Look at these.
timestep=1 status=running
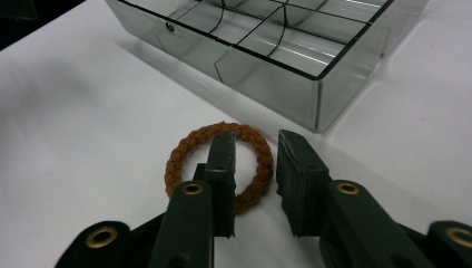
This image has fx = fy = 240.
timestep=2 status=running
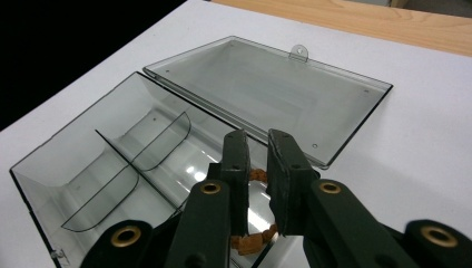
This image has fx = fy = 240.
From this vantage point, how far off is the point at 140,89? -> 22.6 cm.
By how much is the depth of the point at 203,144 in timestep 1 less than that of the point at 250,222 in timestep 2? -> 2.1 cm.
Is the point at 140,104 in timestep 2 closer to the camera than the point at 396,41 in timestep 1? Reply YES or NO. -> NO.
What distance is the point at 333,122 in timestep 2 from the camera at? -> 19.4 cm.
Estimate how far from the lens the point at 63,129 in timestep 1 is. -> 17.0 cm.
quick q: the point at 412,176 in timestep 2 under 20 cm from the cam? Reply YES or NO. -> YES.
